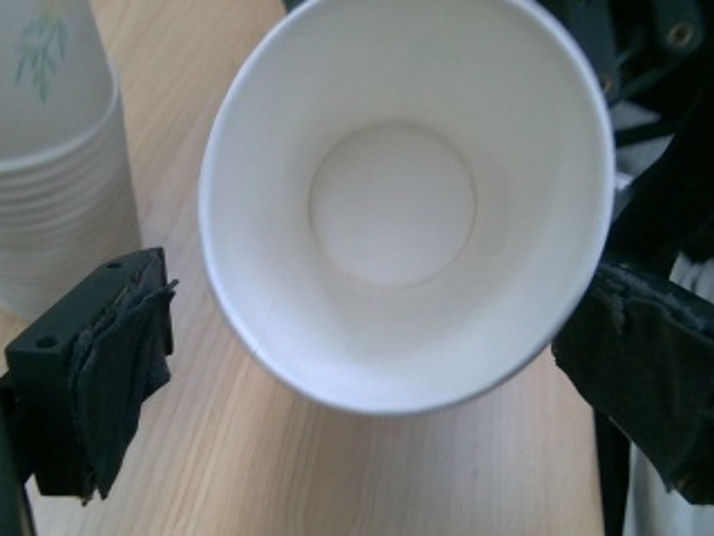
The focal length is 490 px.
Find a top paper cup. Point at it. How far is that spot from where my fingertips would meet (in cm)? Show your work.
Where the fingertips would meet: at (356, 300), depth ~ 11.4 cm
Top paper cup: at (407, 188), depth ~ 11.6 cm
Ahead = object depth - fingertip depth = 11.6 - 11.4 = 0.2 cm
Right of the fingertips ~ 1.3 cm
Down from the fingertips ~ -2.7 cm
Distance = sqrt(ahead**2 + right**2 + down**2) = sqrt(0.2**2 + 1.3**2 + (-2.7)**2) = 3.0 cm
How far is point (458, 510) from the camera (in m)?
0.211
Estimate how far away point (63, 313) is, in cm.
7.5
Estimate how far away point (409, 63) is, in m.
0.095
